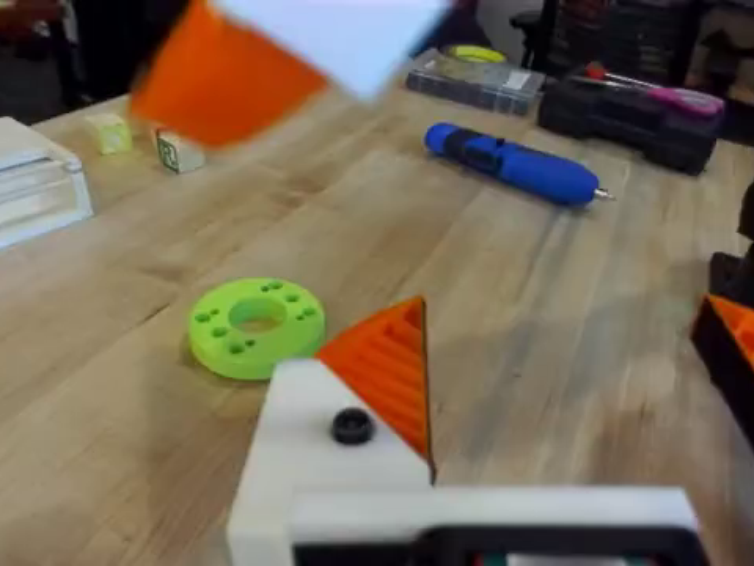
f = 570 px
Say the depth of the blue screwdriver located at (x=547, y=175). Its depth is about 605 mm.
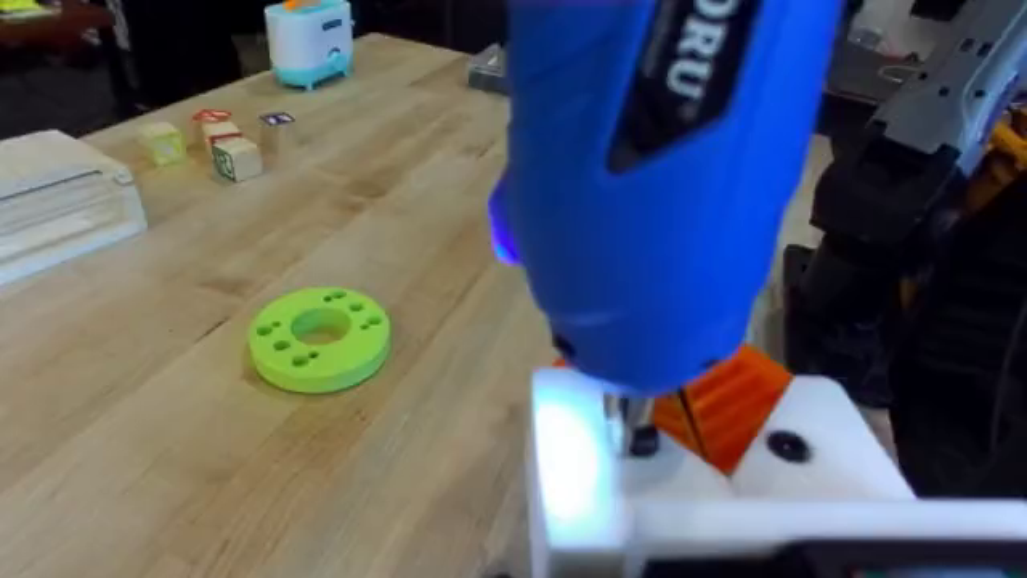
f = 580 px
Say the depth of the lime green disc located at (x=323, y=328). Its depth is about 401 mm.
